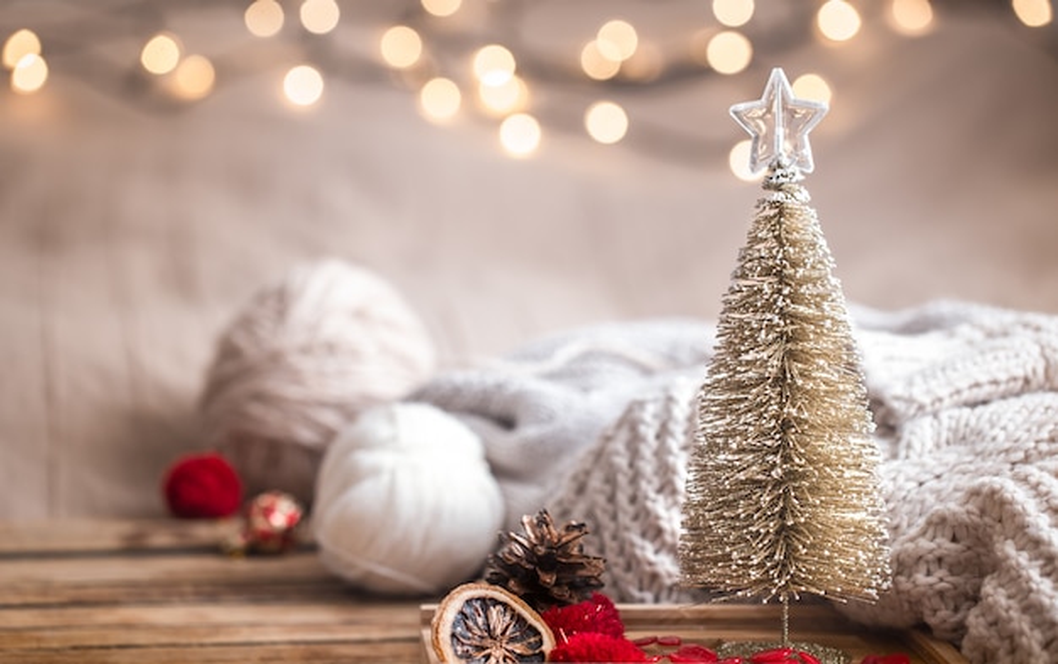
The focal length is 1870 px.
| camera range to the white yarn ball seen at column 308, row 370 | 108.5 centimeters. |
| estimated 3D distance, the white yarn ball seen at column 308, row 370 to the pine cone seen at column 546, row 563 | 38.7 centimeters. |
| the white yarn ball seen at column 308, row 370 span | 13.8 centimeters. |
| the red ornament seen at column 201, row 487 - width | 4.4 centimeters. |
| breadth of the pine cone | 4.5 centimeters. |
